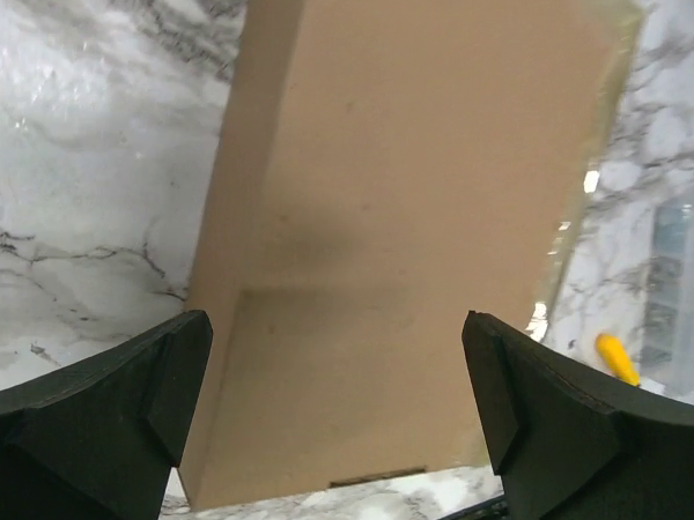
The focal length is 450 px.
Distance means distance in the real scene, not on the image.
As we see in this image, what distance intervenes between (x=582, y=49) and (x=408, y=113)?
108 mm

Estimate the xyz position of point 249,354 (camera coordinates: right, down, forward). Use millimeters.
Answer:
(-36, 34, 166)

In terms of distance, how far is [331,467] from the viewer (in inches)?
7.82

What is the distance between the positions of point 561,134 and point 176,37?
7.17 inches

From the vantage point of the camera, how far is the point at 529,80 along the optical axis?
0.664 feet

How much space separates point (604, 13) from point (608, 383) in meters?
0.208

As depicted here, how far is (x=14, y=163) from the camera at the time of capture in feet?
0.550

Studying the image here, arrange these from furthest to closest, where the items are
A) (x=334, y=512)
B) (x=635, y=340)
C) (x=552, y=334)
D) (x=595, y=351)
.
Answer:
1. (x=635, y=340)
2. (x=595, y=351)
3. (x=552, y=334)
4. (x=334, y=512)

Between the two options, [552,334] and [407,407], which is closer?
[407,407]

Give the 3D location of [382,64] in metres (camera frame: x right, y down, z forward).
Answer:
(0.013, -0.071, 0.165)

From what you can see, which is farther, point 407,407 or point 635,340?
point 635,340

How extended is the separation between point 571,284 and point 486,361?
28.8cm

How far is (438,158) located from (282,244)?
0.075m

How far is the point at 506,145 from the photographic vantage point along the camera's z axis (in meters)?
0.205

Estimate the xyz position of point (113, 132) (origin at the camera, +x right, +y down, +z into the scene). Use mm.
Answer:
(-93, -51, 181)

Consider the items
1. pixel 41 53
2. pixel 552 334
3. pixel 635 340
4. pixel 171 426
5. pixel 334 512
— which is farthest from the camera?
pixel 635 340

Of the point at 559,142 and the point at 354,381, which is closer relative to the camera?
the point at 354,381

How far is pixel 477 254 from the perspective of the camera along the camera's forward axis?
0.213m

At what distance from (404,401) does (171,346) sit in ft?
0.410

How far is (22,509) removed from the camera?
0.069 m

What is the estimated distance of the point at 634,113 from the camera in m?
0.363

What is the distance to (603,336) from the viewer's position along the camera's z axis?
0.414 m

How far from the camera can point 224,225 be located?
0.181 m
